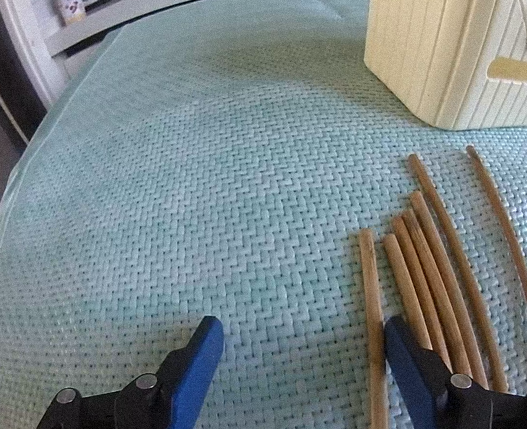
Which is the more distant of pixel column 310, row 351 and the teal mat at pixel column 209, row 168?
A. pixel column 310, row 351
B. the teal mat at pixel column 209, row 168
B

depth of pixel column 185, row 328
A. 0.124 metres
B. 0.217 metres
A

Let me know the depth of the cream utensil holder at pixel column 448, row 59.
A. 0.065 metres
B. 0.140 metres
B

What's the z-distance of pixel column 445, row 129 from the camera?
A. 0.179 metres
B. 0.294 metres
A

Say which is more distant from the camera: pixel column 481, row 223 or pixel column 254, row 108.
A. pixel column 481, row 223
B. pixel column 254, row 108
B

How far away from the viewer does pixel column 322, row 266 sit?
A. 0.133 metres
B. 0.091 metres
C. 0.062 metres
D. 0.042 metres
A

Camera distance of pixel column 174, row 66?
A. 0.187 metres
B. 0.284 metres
B

